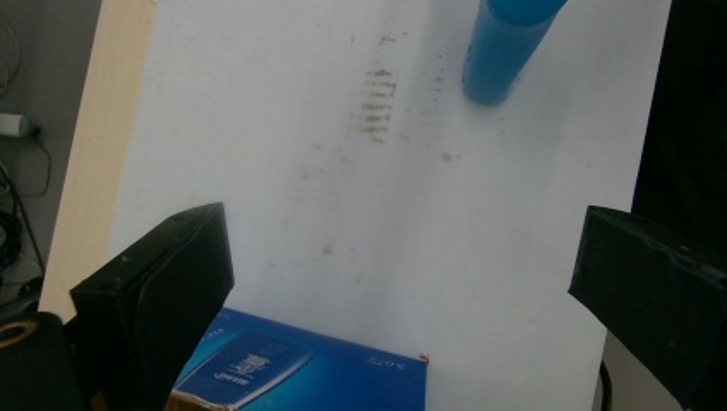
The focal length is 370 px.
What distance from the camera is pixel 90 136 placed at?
0.430 meters

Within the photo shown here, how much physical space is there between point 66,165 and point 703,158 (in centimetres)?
157.8

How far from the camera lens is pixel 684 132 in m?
0.396

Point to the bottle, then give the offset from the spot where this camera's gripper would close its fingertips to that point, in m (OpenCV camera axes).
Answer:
(503, 47), offset (0.078, -0.105, 0.118)

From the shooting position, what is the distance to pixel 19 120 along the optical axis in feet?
3.900

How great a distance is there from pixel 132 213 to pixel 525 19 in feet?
1.333

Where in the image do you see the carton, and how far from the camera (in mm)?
(300, 367), 276 mm

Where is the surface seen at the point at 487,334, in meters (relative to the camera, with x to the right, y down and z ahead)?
(0.112, 0.116, 0.330)

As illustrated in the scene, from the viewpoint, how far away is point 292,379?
0.840 ft

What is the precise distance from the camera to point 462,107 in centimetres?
34.4

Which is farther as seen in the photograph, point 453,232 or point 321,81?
point 321,81

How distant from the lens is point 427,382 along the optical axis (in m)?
0.336

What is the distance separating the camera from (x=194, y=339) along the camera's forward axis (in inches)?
3.05

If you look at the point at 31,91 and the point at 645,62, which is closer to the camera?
the point at 645,62

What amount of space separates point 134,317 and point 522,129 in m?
0.340

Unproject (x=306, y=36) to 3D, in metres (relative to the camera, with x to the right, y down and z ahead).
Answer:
(-0.056, -0.170, 0.374)

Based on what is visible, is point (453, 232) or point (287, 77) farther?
point (287, 77)

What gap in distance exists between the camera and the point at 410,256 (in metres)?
0.345

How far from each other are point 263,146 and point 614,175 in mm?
326
